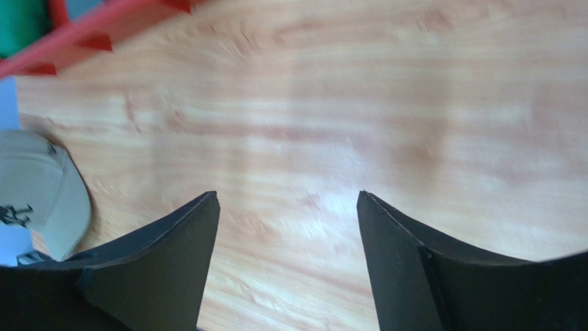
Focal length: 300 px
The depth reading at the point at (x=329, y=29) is 0.267 m.
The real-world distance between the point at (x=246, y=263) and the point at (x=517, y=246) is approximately 0.256 m.
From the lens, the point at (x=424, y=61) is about 0.236 m away.
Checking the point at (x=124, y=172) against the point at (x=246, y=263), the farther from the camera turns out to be the point at (x=124, y=172).
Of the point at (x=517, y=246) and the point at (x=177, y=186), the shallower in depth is the point at (x=517, y=246).
